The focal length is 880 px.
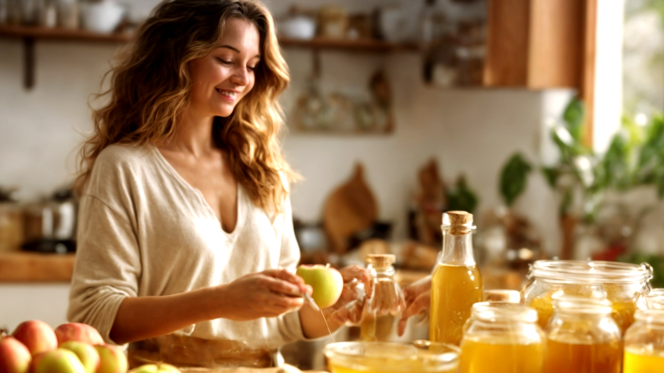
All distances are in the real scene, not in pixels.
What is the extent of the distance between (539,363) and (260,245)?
30.8 inches

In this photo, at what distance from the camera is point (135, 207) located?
182 centimetres

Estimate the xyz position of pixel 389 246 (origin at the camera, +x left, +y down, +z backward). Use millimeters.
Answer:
(-252, 265, -3869)

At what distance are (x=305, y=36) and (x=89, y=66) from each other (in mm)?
1036

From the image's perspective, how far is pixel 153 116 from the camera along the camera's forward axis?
6.18 ft

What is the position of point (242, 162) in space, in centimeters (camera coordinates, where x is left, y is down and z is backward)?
(20, -6, -201)

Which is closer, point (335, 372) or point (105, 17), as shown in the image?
point (335, 372)

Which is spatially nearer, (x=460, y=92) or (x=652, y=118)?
(x=652, y=118)

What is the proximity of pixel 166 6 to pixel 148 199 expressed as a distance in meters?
0.43

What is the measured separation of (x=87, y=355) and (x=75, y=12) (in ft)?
9.53

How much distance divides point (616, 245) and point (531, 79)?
740 millimetres

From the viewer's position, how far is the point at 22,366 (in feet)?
4.08

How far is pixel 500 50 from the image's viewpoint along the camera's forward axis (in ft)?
11.7

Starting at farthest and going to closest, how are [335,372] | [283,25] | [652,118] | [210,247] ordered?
[283,25] > [652,118] > [210,247] > [335,372]

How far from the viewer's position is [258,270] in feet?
6.33

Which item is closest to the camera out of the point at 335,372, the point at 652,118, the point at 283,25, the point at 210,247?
the point at 335,372

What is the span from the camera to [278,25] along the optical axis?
4.10 m

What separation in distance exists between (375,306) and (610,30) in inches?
105

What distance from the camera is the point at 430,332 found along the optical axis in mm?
1553

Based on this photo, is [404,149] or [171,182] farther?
[404,149]

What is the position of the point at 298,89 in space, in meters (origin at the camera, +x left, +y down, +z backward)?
(0.16, -0.48, -4.36)

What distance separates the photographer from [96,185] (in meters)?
1.81

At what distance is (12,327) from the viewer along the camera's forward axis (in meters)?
3.58
